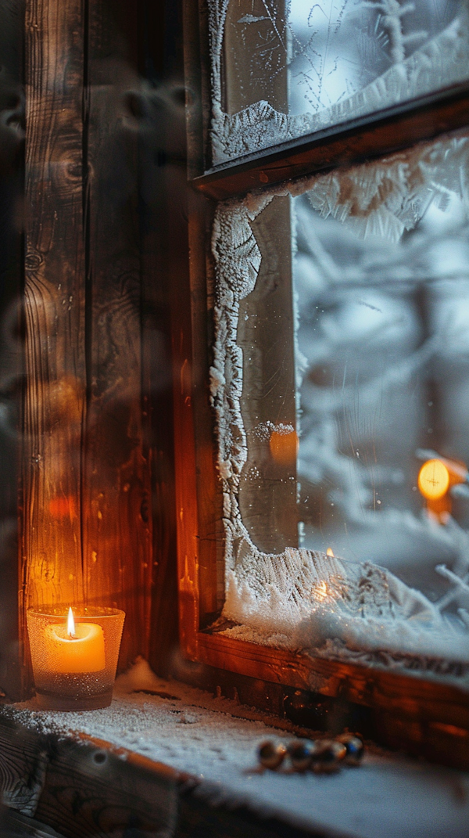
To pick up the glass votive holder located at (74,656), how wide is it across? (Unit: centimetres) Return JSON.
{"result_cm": 7.3}
